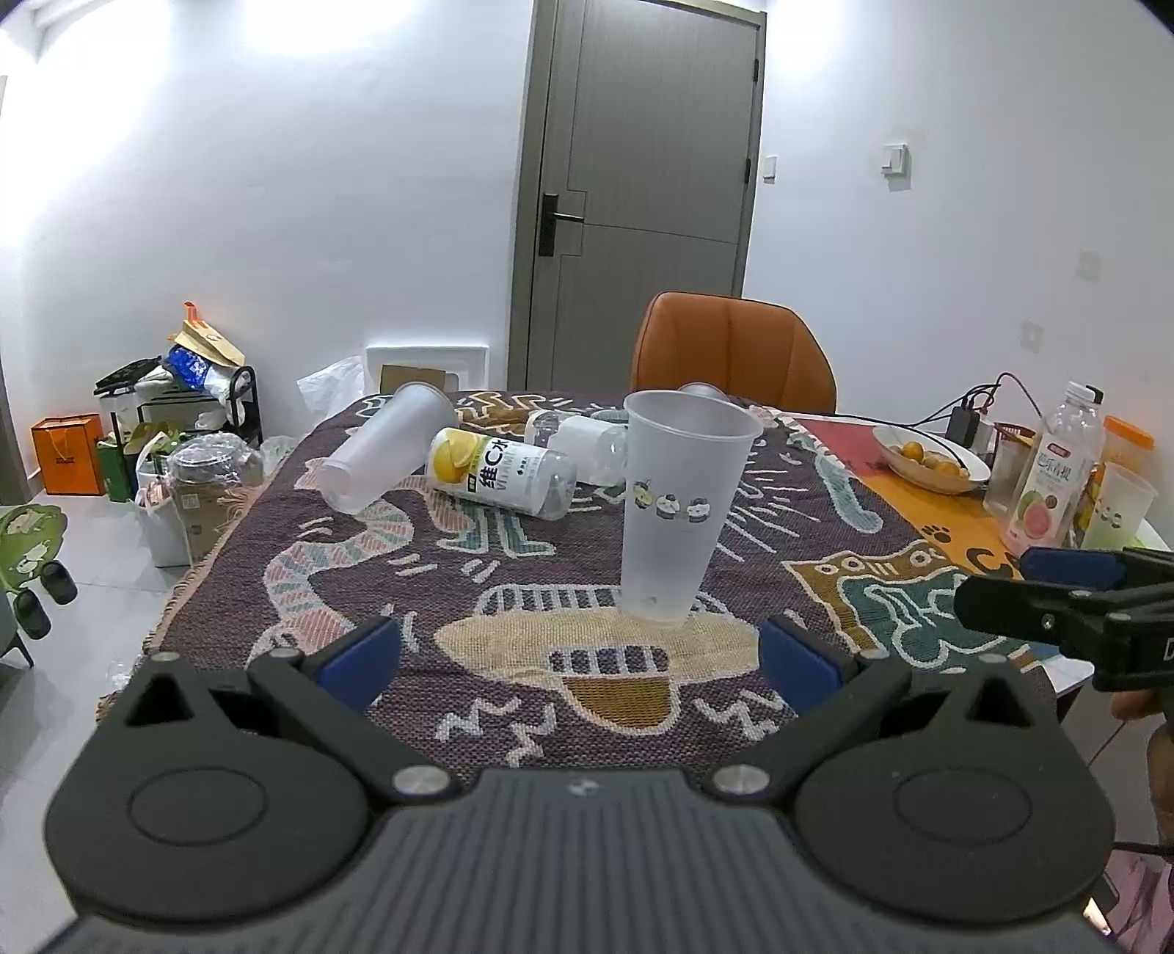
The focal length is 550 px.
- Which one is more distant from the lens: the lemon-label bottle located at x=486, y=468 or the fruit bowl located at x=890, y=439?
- the fruit bowl
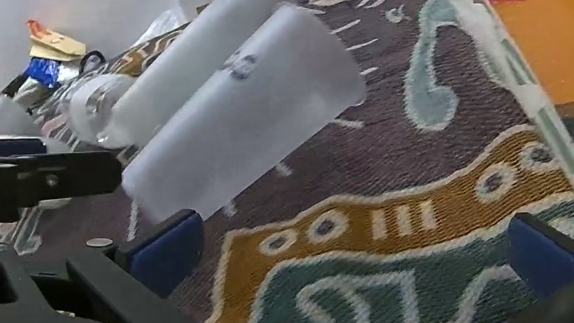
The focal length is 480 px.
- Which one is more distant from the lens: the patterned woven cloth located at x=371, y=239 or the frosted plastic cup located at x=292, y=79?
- the frosted plastic cup
